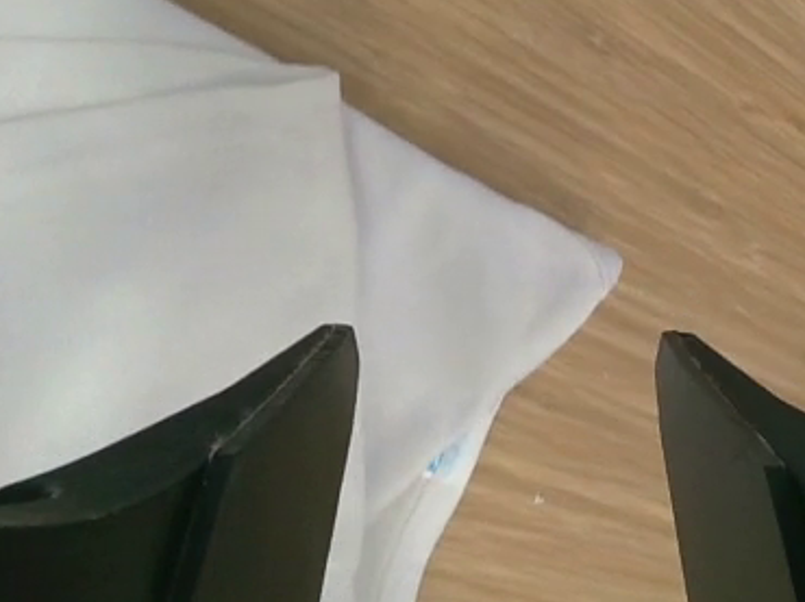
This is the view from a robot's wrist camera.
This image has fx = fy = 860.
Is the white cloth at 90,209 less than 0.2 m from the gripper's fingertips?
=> yes
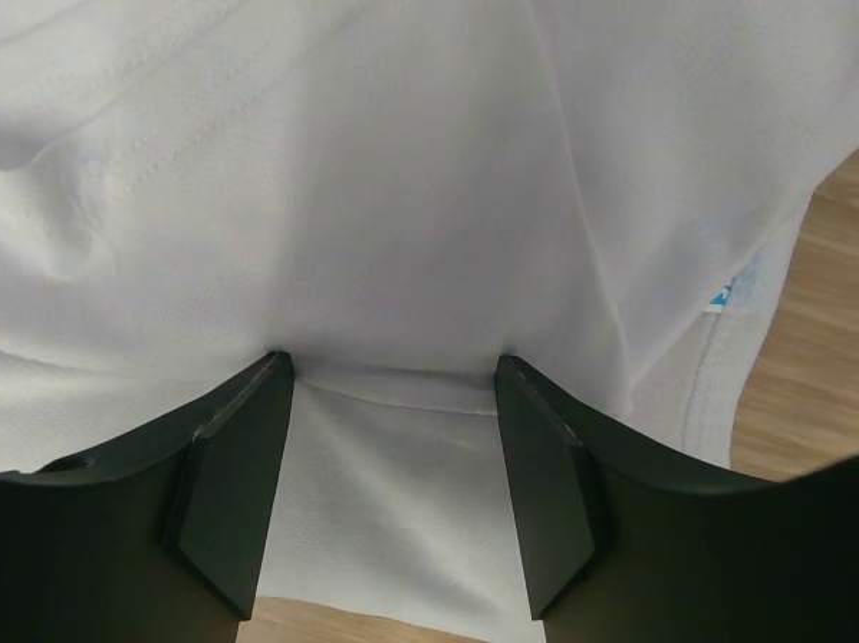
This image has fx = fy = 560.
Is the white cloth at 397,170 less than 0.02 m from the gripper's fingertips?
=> no
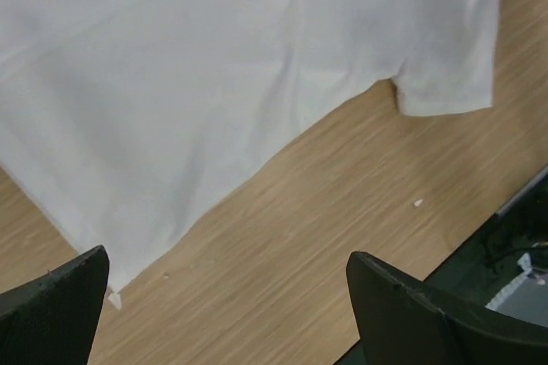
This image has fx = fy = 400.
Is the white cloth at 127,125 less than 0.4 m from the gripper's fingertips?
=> yes
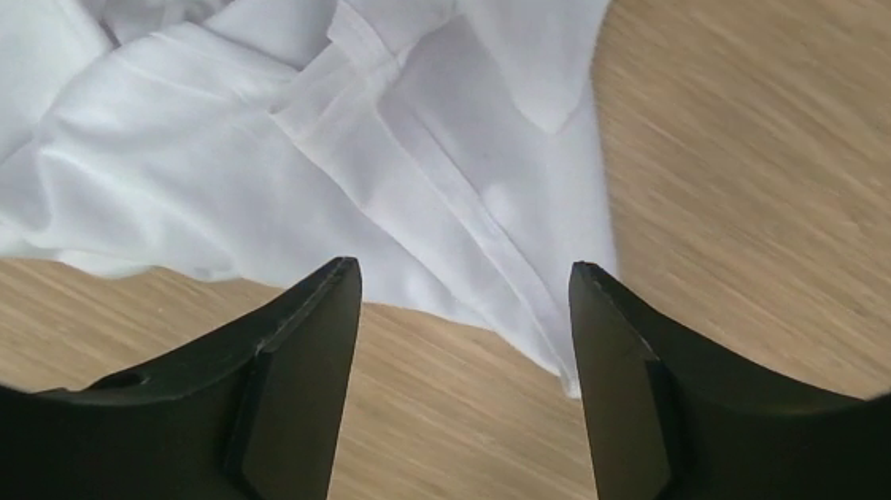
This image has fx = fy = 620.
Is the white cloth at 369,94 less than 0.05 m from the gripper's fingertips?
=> no
